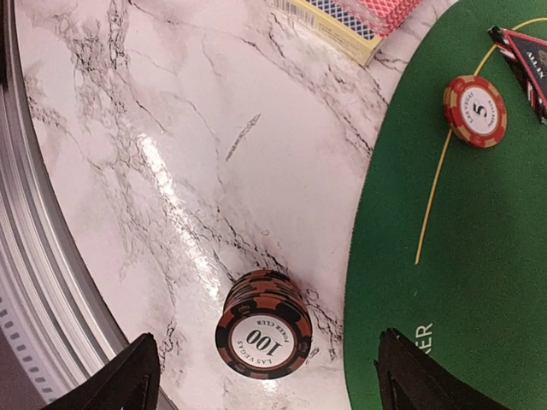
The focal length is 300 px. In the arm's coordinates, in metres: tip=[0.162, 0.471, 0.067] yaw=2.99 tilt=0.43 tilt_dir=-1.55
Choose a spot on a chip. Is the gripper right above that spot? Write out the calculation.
Chip: at (475, 111)
Going straight down, the gripper lands at: (272, 332)
Error right in the picture ~ 0.106 m
Error up in the picture ~ 0.098 m
Picture right, in the arm's axes = (cos(yaw), sin(yaw)) = (cos(2.99), sin(2.99)) = (-0.989, 0.151)
Picture up, in the arm's axes = (-sin(yaw), cos(yaw)) = (-0.151, -0.989)
Move = error right * picture right + error up * picture up = 0.106 * (-0.989, 0.151) + 0.098 * (-0.151, -0.989) = (-0.120, -0.081) m
Goal = tip + move = (0.162, 0.471) + (-0.120, -0.081) = (0.042, 0.390) m
Distance to move = sqrt((-0.120)**2 + (-0.081)**2) = 0.145 m
Lined up (within 0.02 m)? 0.145 >= 0.02, so no
